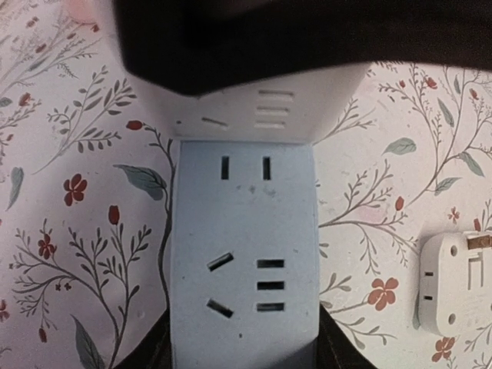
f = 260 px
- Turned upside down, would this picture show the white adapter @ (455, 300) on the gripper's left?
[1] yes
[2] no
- 1
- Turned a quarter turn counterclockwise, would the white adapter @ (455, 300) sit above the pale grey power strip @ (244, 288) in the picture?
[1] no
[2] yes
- 2
